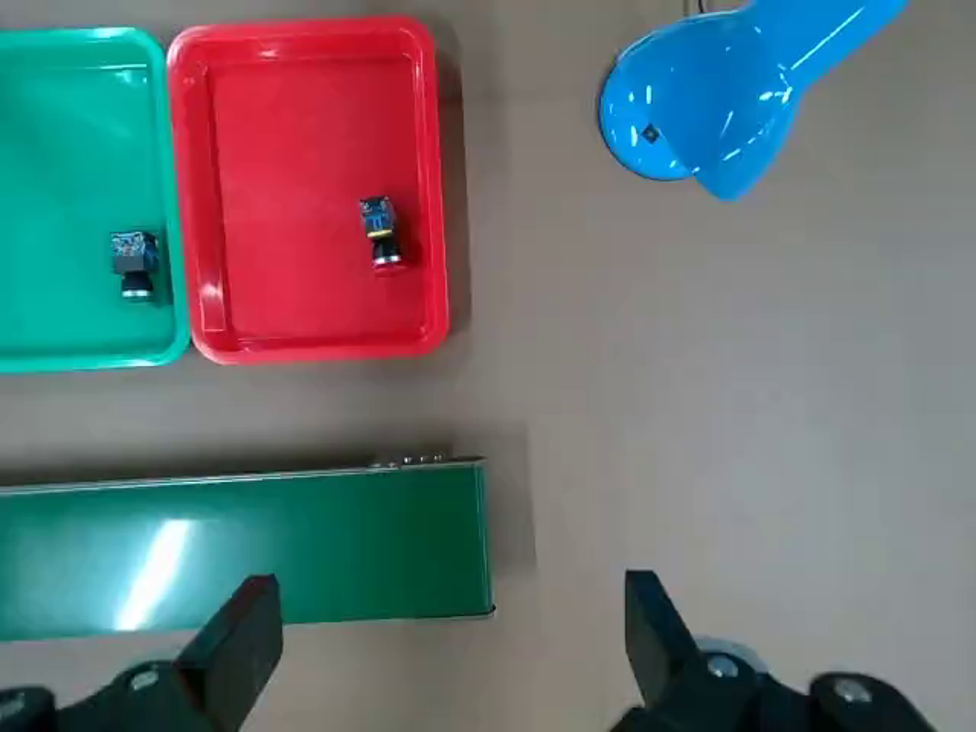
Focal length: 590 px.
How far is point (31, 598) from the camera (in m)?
0.584
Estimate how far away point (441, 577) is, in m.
0.581
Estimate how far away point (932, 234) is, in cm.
62.0
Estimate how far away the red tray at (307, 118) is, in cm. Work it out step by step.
Physical size ≈ 25.9 cm
Edges: (181, 196), (440, 184)
Size in the image = √((440 − 181)² + (196 − 184)²) = 259 px
Distance from the camera = focal length × physical size ÷ size in the image = 590 × 25.9 ÷ 259 = 59.0 cm
